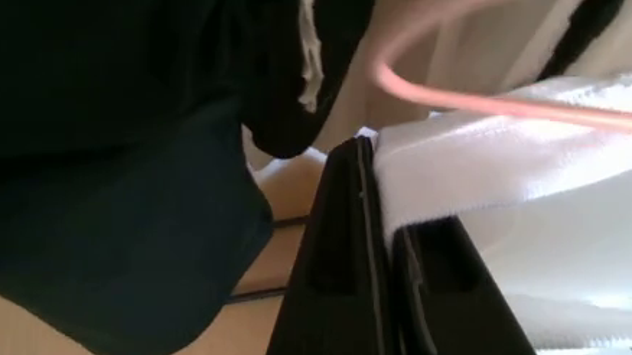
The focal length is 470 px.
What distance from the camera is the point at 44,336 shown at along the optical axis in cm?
116.8

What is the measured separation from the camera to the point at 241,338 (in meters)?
1.141

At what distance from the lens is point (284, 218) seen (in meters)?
1.219

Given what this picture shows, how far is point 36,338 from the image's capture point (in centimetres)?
116.8
